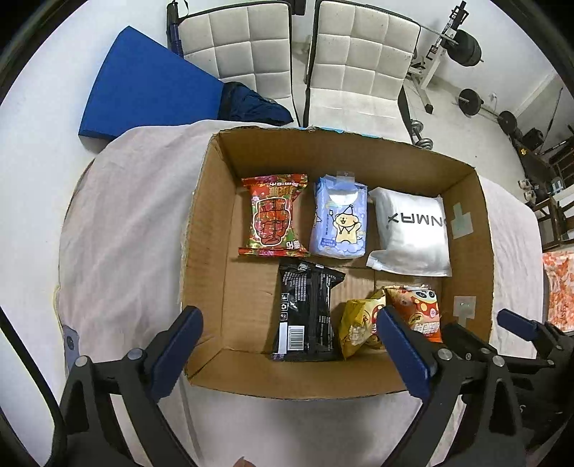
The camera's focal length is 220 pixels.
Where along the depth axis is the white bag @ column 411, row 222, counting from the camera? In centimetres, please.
Approx. 23cm.

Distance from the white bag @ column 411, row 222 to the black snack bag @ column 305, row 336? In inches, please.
Approx. 7in.

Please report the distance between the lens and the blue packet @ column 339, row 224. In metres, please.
Approx. 0.27m.

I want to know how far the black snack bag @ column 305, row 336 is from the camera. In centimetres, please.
Approx. 24cm.

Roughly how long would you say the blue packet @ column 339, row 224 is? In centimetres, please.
Approx. 10cm.

